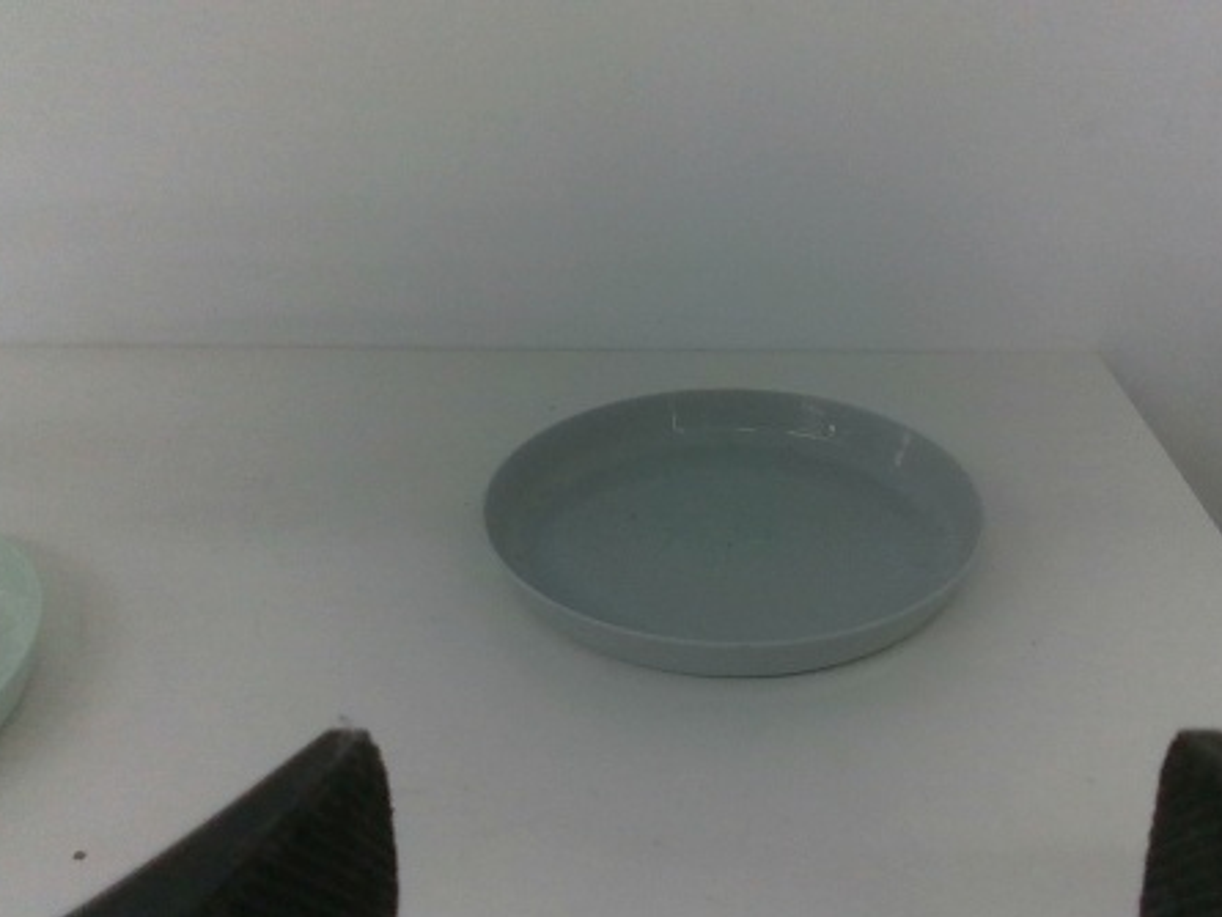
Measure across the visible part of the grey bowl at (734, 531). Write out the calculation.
True size ≈ 18.0 cm
Edge pixels: (490, 532), (978, 532)
Size in the image = 978 - 490 = 488 px
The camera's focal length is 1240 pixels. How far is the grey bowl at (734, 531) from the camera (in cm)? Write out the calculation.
Distance from the camera = focal length × true size / size in the image = 1240 × 18.0 / 488 = 45.7 cm
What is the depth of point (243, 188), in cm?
60.5
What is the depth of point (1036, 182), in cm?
61.4
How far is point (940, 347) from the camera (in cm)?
65.6
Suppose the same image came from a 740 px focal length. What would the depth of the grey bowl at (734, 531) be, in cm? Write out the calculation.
Distance from the camera = focal length × true size / size in the image = 740 × 18.0 / 488 = 27.3 cm
